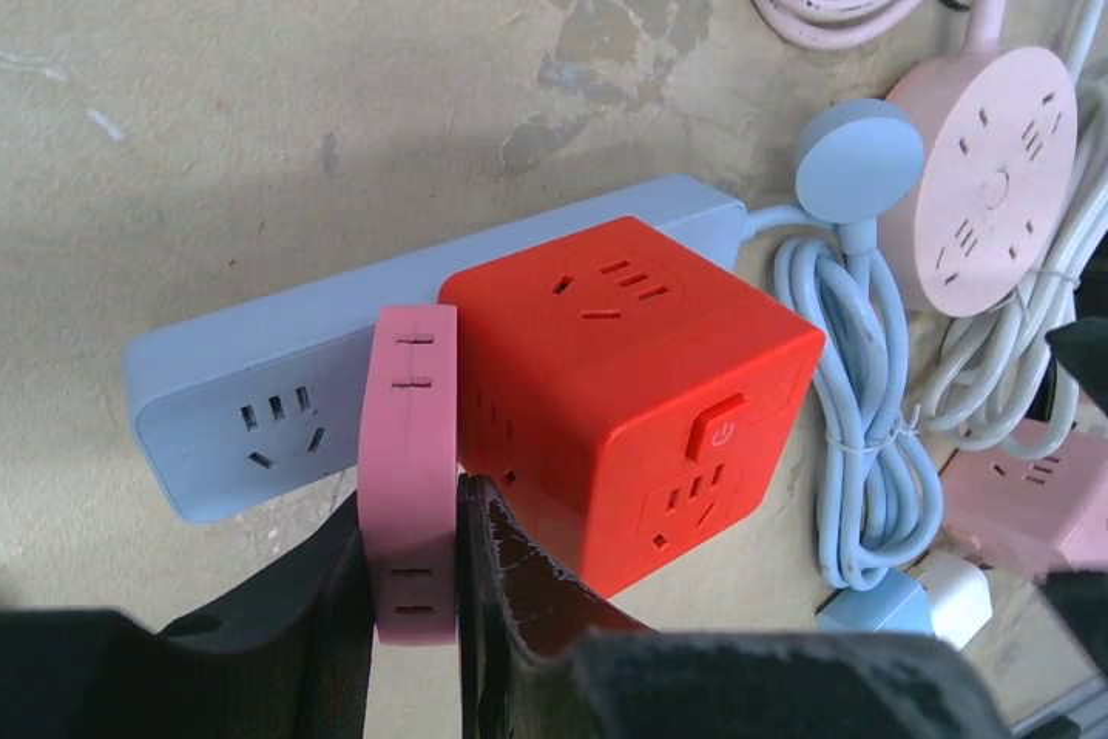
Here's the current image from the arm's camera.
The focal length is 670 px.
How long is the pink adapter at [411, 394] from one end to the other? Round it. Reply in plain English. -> 0.06 m or so.
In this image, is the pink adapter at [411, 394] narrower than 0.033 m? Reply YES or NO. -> YES.
